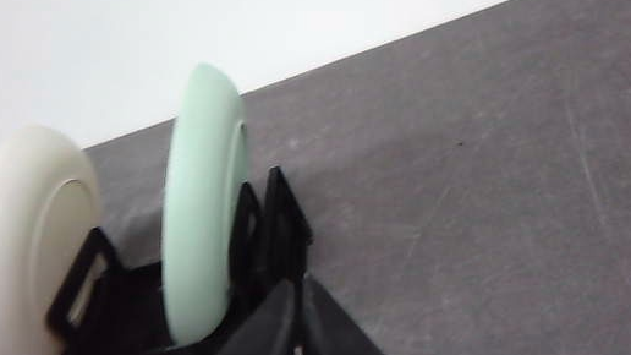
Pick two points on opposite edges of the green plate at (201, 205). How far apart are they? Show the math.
Physical span: about 17.7 cm
Edge pixels: (186, 344), (218, 69)
Span in the image = sqrt((218 - 186)^2 + (344 - 69)^2) = 277 px
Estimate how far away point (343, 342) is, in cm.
9.4
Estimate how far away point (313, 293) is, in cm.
11.8
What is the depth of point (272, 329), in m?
0.099
